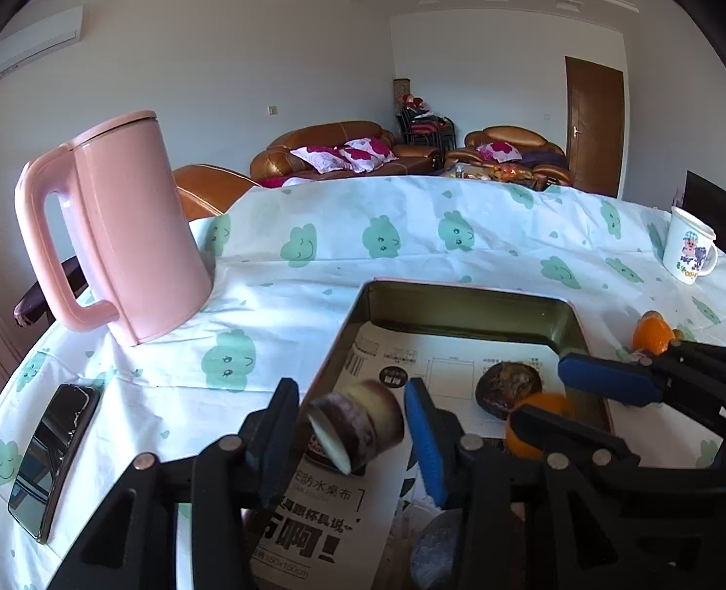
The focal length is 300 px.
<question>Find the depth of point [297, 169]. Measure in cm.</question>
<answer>That's 226.0 centimeters.</answer>
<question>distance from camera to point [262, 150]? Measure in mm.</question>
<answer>About 2428 millimeters from the camera.</answer>
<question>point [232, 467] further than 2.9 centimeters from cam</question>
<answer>yes</answer>
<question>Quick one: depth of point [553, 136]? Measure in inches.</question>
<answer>It's about 119.7 inches away.</answer>
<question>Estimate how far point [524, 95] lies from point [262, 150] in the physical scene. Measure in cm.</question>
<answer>I get 345.6 centimeters.</answer>
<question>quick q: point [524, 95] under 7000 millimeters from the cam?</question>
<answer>yes</answer>
